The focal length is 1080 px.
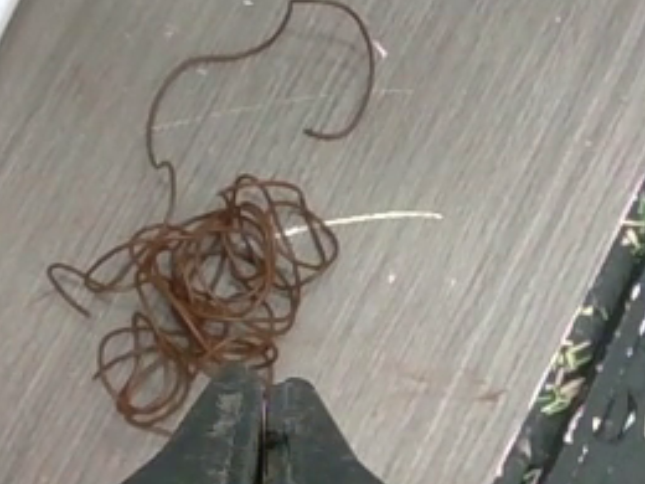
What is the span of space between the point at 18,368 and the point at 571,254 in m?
0.22

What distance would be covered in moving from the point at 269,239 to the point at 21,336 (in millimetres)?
104

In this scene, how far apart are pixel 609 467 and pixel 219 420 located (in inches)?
12.16

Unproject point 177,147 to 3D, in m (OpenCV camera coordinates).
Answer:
(-0.058, -0.038, 0.428)

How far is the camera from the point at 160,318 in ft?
1.35

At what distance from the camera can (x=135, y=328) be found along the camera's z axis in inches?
16.19

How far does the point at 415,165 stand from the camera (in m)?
0.42

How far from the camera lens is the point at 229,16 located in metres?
0.44

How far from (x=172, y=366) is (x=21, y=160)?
0.10 meters

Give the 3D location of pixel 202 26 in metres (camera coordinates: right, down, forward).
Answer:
(-0.050, -0.088, 0.438)

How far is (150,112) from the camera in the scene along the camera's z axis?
43.1cm

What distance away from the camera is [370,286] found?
41.4cm

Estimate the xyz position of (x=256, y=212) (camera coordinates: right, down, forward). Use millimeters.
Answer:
(-26, -12, 420)

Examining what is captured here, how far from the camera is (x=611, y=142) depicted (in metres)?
0.42

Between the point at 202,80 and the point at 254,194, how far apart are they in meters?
0.05

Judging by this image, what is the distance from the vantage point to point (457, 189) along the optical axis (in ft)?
1.38

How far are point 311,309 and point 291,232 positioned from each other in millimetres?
31

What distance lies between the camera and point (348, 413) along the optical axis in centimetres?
40.4
